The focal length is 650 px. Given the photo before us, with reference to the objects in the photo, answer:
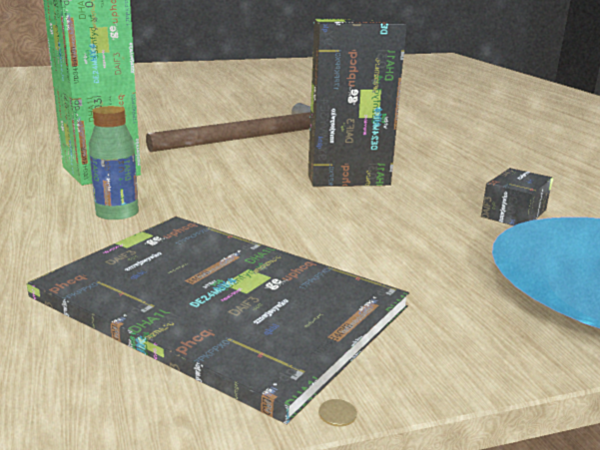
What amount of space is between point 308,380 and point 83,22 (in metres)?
0.457

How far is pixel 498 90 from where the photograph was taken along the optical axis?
1.251 m

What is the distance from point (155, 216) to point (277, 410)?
32.0 centimetres

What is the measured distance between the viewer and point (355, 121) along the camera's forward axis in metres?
0.706

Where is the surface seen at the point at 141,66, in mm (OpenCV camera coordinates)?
(-342, -342, 1383)

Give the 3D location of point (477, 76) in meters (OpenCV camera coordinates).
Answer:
(0.372, -0.312, 1.378)

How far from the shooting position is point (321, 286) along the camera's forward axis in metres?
0.494

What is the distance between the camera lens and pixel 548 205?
2.309 feet

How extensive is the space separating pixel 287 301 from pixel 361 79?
310mm

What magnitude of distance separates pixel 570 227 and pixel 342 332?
0.281 meters

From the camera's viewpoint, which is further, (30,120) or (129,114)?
(30,120)

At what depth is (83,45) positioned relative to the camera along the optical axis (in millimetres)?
658

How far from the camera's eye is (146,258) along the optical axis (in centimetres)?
52.6

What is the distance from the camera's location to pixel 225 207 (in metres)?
0.667

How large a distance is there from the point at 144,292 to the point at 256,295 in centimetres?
8.3

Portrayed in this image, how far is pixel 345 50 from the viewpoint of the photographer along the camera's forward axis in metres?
0.673

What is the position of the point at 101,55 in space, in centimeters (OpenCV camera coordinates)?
(-20.9, -17.8, 67.2)

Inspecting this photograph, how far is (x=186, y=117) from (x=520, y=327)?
2.184 feet

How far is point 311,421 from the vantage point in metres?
0.374
